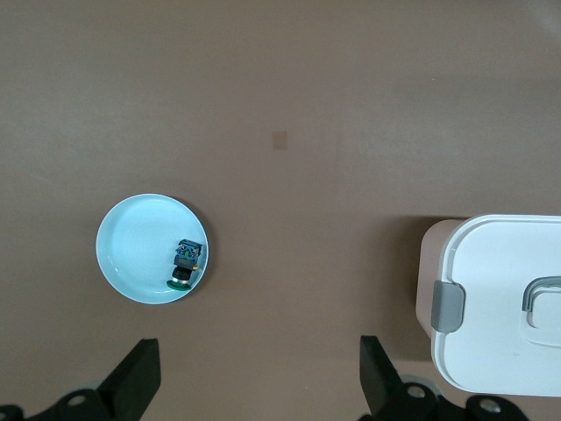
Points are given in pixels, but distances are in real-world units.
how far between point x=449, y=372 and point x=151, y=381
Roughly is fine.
That's roughly 42 centimetres.

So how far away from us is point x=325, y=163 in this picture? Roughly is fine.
It's roughly 56 centimetres from the lens.

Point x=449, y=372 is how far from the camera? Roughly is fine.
Somewhere near 44 centimetres.

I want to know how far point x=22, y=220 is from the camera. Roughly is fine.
I'd estimate 57 centimetres.

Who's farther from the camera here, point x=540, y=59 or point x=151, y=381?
Point x=540, y=59 lies farther out.

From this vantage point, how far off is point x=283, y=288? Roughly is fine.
58 centimetres.

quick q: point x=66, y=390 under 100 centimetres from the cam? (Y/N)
Y

